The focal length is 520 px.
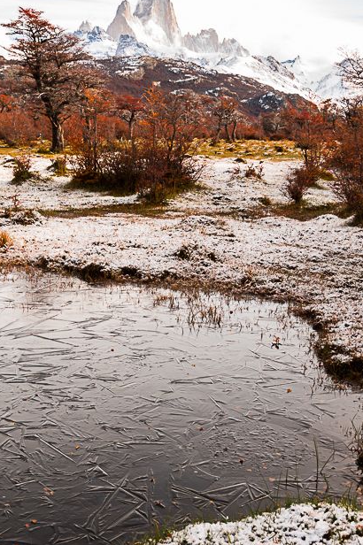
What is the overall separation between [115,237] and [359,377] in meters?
10.3

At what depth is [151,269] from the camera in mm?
13661

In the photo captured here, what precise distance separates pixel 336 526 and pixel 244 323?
19.7 ft

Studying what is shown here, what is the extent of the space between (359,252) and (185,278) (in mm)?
5619

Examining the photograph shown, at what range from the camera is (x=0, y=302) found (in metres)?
11.1

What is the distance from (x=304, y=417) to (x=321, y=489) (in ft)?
4.68

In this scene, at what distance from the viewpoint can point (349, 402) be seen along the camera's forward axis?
7.52 meters

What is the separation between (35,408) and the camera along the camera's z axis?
22.5 feet

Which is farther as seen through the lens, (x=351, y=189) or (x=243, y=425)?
(x=351, y=189)

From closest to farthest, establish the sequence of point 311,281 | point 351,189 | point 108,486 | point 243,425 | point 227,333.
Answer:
point 108,486 < point 243,425 < point 227,333 < point 311,281 < point 351,189

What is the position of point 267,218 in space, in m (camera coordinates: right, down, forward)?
(3.62, -2.29, 22.08)

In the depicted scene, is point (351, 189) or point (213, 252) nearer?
point (213, 252)

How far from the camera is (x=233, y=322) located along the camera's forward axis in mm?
10415

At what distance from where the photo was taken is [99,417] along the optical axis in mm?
6730

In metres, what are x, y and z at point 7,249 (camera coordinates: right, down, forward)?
(-5.11, -0.66, 15.21)

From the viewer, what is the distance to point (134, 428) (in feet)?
21.4

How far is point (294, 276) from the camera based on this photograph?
13363 mm

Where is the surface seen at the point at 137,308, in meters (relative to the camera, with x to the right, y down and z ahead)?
(-0.92, 0.75, 11.03)

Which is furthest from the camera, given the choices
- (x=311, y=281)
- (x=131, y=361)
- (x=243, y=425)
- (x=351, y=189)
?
(x=351, y=189)

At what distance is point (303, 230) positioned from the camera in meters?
18.9

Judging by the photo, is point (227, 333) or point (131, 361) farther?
point (227, 333)

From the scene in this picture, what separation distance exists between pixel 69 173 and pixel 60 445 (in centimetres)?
2767

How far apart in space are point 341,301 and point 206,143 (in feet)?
172
